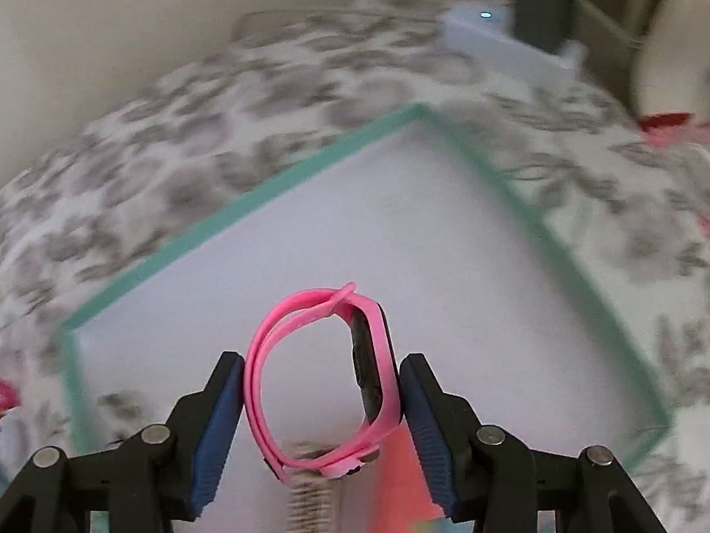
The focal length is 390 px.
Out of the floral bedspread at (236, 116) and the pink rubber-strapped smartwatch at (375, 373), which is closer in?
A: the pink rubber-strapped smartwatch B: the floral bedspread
A
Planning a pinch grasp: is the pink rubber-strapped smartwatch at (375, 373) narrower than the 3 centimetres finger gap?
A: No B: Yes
A
